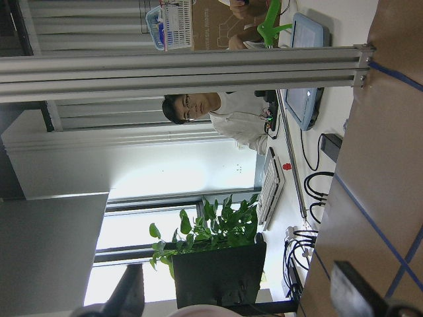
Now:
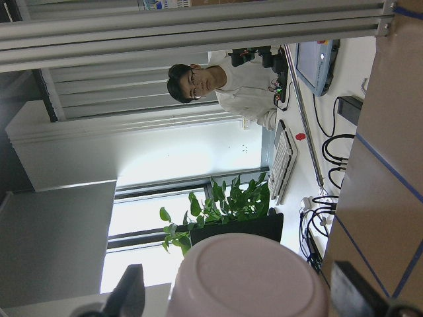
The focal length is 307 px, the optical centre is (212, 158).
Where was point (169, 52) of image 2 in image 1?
[153, 92]
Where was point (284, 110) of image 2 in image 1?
[274, 138]
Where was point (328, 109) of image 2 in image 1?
[313, 144]
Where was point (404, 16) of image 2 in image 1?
[378, 71]
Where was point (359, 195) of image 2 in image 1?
[335, 233]
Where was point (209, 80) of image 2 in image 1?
[203, 104]
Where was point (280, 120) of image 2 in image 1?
[270, 147]
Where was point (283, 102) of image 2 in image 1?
[273, 130]
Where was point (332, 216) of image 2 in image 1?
[312, 249]
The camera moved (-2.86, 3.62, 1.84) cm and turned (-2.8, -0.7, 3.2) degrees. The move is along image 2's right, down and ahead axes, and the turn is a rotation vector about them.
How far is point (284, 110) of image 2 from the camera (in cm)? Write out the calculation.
In image 1: (274, 138)
Lens distortion: small
Corrected for the turn = (274, 138) rotated by (2.8, 0.7, -3.2) degrees = (277, 119)
Shift in y = 119 - 110 = 9 px, too small to triangulate
Depth by eye ≈ 127.1 cm
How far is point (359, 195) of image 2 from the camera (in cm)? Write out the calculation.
In image 1: (335, 233)
Lens distortion: small
Corrected for the turn = (335, 233) rotated by (2.8, 0.7, -3.2) degrees = (342, 211)
Shift in x = 342 - 359 = -17 px
Pixels from centre = 342 - 212 = 130 px
Depth = (focal length × move right - pixels from centre × move ahead) / shift = (307 × (-2.86) - 130 × 1.84) / (-17) = (-878.02 - 239.2) / (-17) = -1117.22 / (-17) = 65.7 cm
